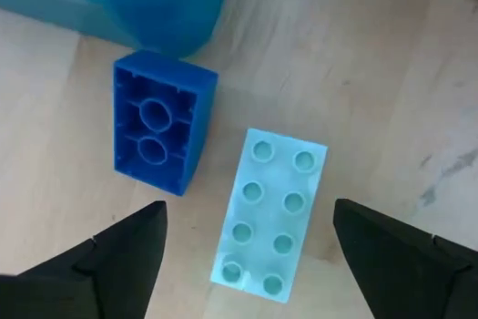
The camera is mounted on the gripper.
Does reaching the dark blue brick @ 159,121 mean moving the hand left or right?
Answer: left
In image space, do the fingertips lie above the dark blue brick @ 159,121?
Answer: nope
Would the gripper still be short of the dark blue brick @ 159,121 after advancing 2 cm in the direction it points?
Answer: nope
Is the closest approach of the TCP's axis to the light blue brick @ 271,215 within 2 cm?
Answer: yep
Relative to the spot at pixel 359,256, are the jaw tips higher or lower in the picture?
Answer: higher
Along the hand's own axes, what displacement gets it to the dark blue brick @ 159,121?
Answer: 3.3 cm left, then 3.1 cm up, then 0.9 cm forward
